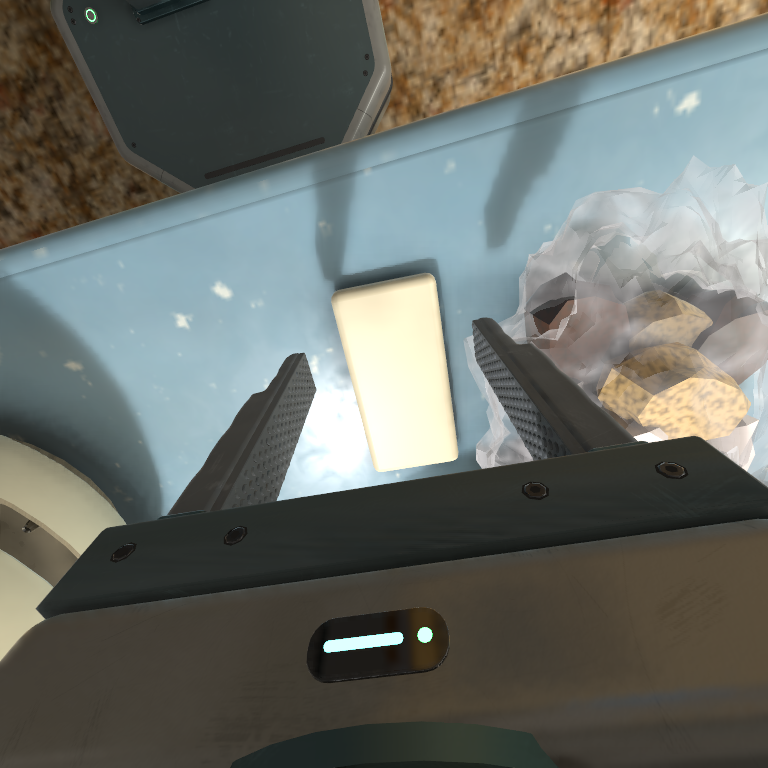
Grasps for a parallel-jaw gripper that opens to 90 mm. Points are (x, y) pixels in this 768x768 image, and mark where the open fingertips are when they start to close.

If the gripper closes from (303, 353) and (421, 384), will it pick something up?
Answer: No

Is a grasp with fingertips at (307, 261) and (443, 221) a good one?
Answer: No

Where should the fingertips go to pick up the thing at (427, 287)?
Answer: [[342, 388], [460, 368]]

